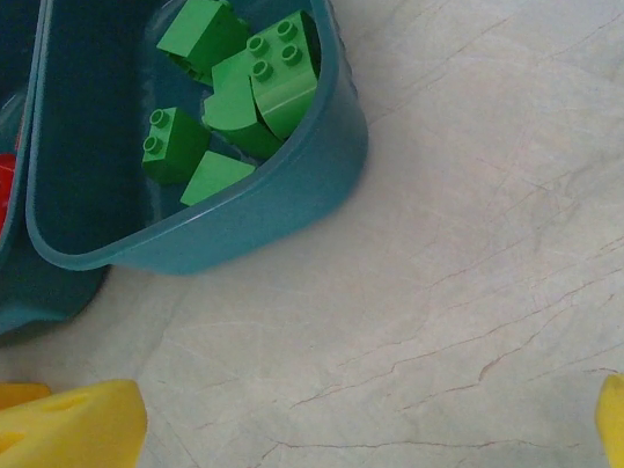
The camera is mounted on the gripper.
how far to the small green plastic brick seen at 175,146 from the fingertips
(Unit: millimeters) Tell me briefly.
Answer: Straight-line range from the fingertips to the small green plastic brick seen at 175,146: 198 mm.
